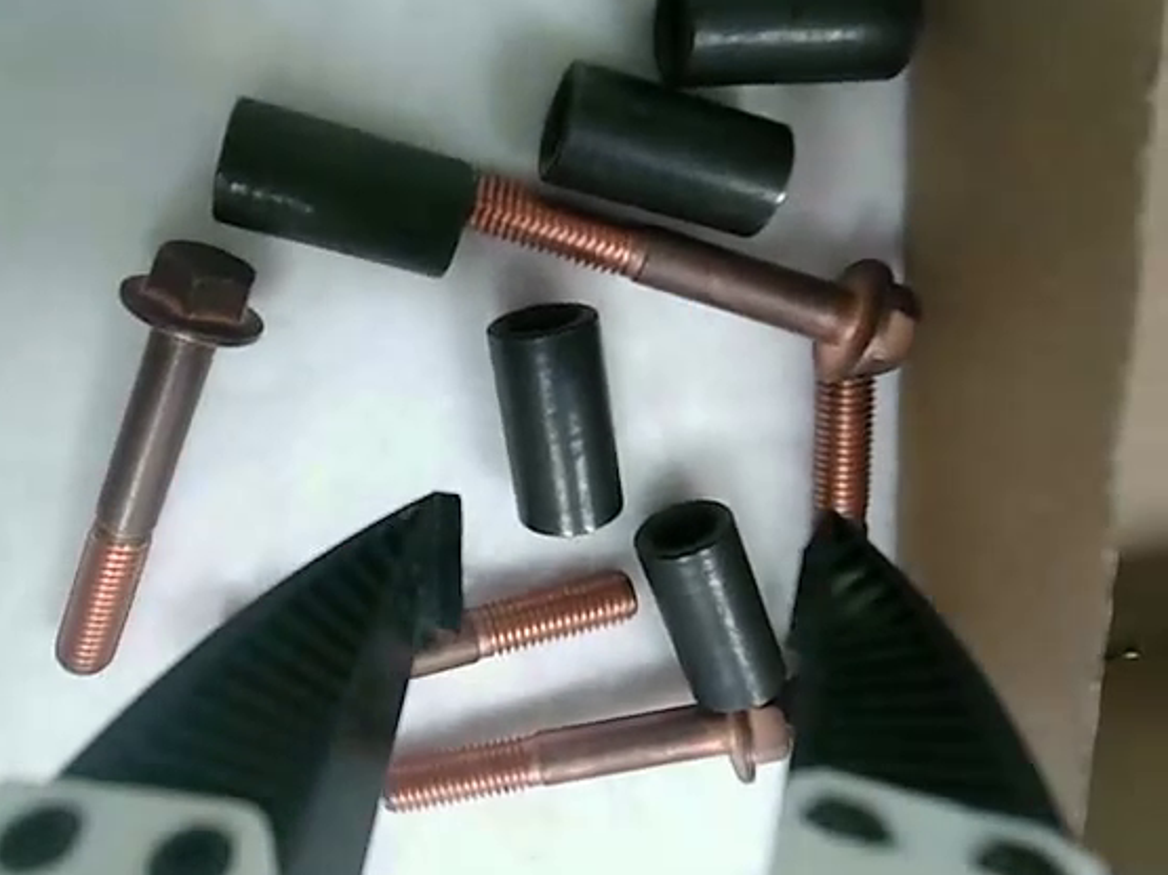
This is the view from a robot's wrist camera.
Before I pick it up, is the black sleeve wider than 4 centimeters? No.
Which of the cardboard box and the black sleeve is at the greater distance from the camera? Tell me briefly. The black sleeve, it's more distant.
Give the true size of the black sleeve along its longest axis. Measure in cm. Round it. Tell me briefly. Maybe 4 centimeters.
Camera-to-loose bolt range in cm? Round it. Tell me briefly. Roughly 14 centimeters from the viewpoint.
